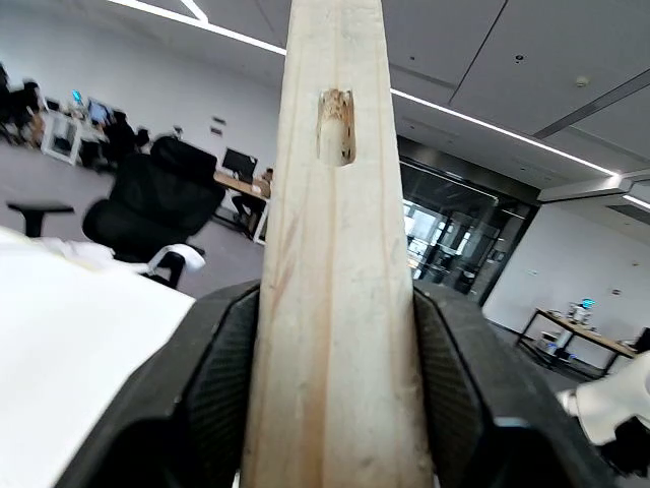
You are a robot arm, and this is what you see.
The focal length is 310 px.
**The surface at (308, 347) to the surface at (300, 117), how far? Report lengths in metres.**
0.077 metres

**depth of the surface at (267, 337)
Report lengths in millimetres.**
74 millimetres

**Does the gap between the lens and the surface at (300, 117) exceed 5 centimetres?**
Yes

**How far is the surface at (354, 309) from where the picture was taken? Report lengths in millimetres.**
77 millimetres

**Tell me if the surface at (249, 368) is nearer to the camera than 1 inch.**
No

